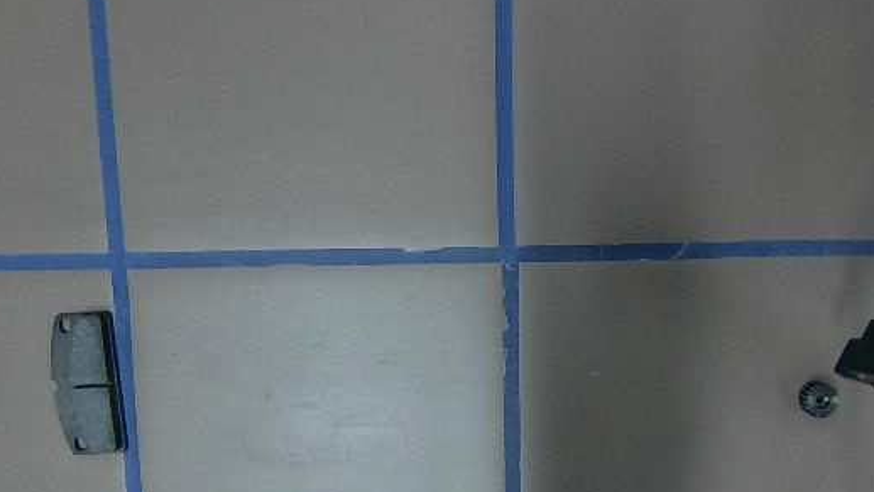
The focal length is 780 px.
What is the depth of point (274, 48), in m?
0.462
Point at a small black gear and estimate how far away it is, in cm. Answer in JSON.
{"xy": [819, 398], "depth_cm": 47.7}
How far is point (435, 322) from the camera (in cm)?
48.1
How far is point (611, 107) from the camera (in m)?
0.463
